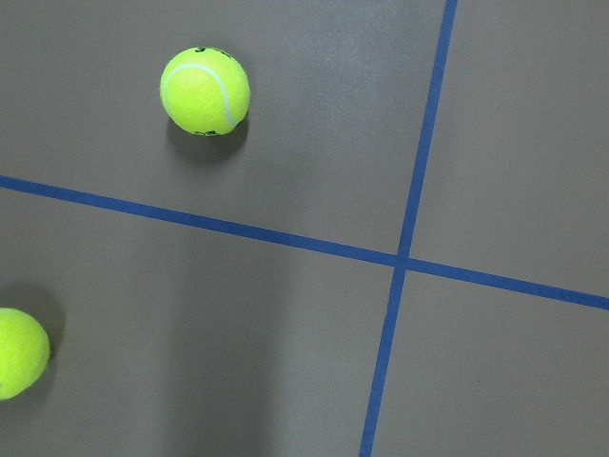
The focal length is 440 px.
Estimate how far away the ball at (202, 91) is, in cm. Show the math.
Real size ≈ 6.7 cm
Edge pixels: (160, 91), (249, 91)
Size in pixels = 249 - 160 = 89 px
Depth = focal length · real size / size in pixels = 440 · 6.7 / 89 = 33.1 cm
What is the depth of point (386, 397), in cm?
36.9
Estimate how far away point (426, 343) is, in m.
0.371
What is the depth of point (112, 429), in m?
0.369
